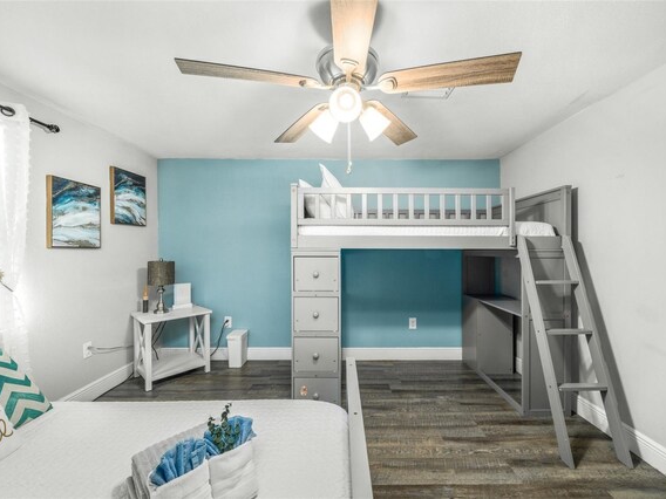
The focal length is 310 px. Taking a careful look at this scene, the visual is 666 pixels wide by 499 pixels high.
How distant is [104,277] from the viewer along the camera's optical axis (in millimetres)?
2811

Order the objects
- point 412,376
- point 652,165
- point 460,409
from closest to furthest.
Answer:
point 652,165 → point 460,409 → point 412,376

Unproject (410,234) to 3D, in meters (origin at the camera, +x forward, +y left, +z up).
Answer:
(2.38, -0.61, 0.11)

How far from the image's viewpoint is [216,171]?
3.54 m

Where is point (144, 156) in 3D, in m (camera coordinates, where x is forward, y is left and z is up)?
(3.35, 1.99, 0.99)

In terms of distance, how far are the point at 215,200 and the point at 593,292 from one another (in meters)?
3.60

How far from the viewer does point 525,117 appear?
7.79 feet

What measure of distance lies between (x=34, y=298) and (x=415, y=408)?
9.39 feet

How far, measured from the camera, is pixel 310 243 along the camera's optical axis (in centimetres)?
243

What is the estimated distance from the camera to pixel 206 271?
3548 mm

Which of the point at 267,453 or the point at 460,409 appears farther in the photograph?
the point at 460,409

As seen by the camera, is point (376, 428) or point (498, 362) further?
point (498, 362)

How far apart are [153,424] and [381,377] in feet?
6.78

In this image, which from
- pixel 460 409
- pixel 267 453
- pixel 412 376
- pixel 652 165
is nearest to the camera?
pixel 267 453

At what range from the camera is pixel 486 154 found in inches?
129

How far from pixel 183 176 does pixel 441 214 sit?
2849 mm

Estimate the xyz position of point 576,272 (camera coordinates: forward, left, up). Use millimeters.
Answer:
(2139, -1743, -164)

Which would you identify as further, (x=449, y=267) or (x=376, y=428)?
(x=449, y=267)

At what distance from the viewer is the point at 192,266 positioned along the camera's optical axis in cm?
355

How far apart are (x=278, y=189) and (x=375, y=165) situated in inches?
44.8

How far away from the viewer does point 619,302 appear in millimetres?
1954

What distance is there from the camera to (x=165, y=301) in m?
3.48

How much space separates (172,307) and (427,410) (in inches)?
106
